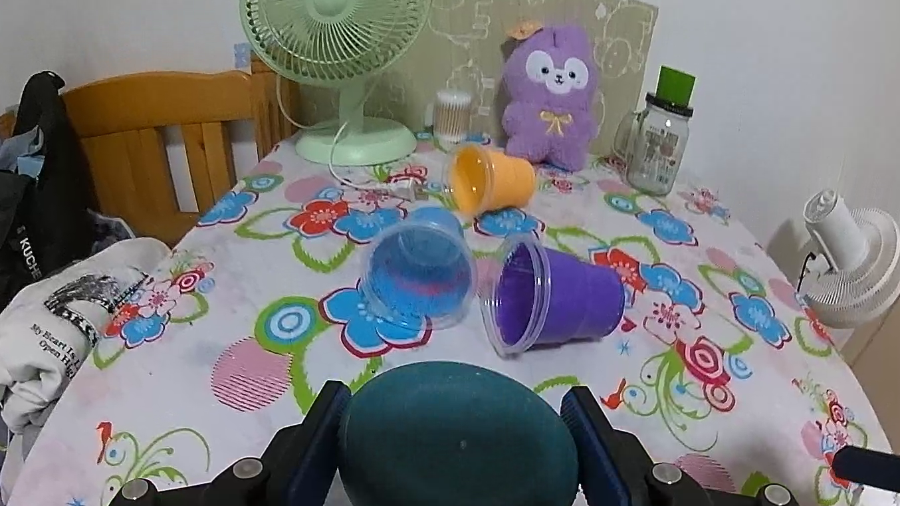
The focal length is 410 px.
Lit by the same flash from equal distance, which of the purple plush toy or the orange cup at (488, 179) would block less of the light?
The orange cup.
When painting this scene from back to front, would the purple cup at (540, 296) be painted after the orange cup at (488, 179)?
Yes.
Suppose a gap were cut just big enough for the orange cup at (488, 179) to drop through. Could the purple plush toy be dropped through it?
No.
